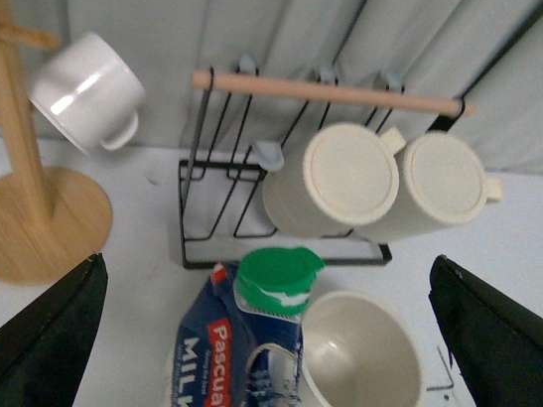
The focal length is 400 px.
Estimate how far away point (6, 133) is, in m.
0.269
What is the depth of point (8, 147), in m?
0.280
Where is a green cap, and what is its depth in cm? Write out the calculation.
Location: (275, 277)
Edge pixels: (241, 260), (309, 290)
Apparent size = √((309 - 241)² + (290 - 260)²) = 74 px
Physical size ≈ 3.0 cm
Distance = focal length · physical size / apparent size = 400 · 3.0 / 74 = 16.2 cm
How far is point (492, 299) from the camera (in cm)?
8.1
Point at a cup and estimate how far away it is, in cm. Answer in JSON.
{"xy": [87, 91], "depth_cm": 27.8}
